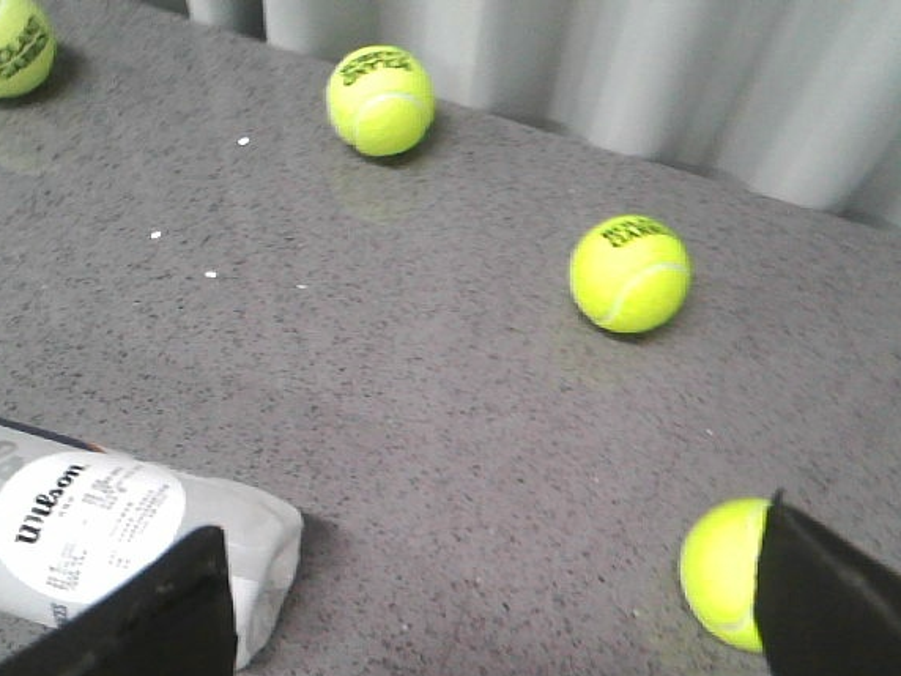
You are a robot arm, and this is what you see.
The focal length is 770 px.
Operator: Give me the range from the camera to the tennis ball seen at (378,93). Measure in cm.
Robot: 47.8 cm.
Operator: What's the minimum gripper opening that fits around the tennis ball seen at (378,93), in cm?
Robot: 6.8 cm.
